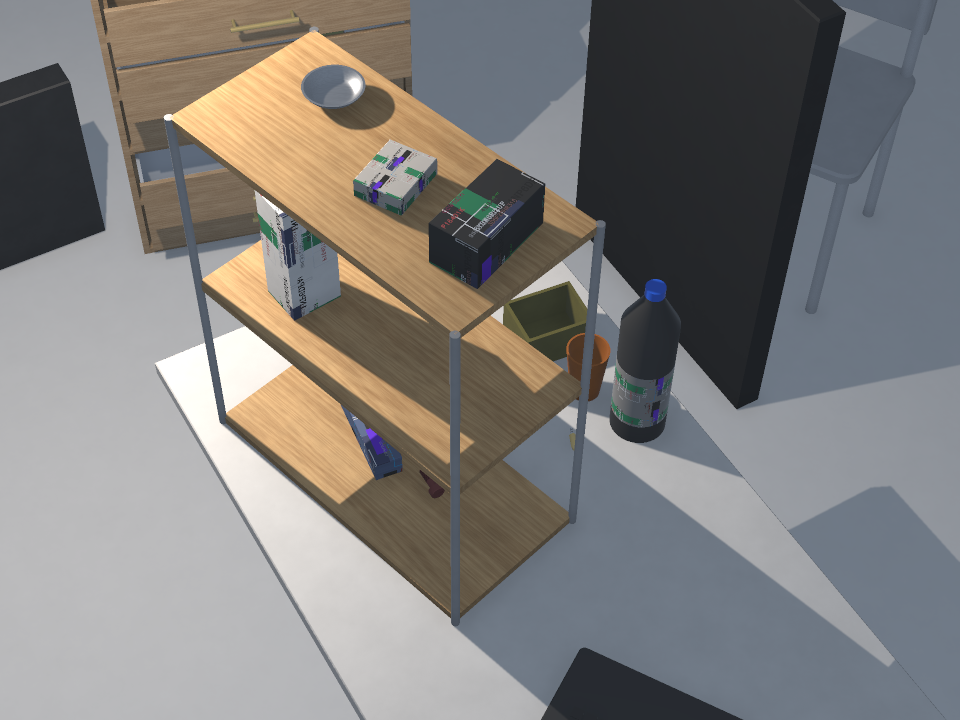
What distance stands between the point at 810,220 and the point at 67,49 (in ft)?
6.85

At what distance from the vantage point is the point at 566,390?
2.18m

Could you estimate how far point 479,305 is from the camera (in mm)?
1864

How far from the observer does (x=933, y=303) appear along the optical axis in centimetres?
396.5

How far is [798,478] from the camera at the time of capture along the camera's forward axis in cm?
362.6

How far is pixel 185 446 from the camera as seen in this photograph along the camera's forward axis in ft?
12.02

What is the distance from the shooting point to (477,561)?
2.37 meters

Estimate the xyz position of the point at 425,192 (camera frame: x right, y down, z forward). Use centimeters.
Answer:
(-6.6, -20.3, 198.0)

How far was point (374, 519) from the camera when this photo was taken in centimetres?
241.3

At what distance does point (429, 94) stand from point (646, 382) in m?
2.19

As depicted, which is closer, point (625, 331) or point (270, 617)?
point (625, 331)

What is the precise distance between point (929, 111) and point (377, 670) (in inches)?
108.90

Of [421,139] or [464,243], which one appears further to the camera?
[421,139]

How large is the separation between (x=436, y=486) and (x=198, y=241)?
1801 mm

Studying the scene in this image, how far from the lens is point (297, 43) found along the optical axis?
215.6 centimetres

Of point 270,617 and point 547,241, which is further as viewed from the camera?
point 270,617

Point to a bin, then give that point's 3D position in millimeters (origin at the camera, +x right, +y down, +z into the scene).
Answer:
(547, 318), at (111, -68, 2684)

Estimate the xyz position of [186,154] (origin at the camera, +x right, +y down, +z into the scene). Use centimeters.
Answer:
(-70.4, -49.3, 391.3)

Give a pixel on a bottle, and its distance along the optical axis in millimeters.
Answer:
(645, 366), 2384 millimeters
